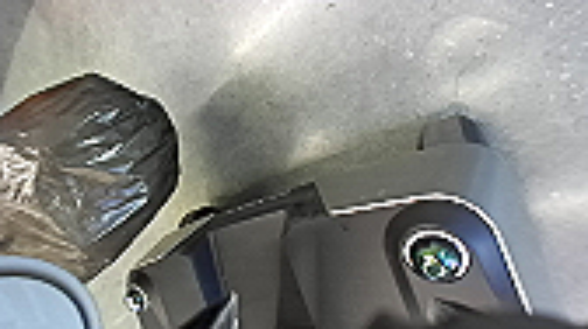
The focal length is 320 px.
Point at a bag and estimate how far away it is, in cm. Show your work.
Location: (113, 166)
Endpoints: (89, 75), (89, 278)
Span in pixels = 278 - 75 = 203 px
Actual span: about 30.8 cm
Depth = focal length * actual span / span in pixels = 320 * 30.8 / 203 = 48.6 cm
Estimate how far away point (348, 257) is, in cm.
35.2
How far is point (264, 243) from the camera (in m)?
0.482
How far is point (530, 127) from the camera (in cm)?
46.2
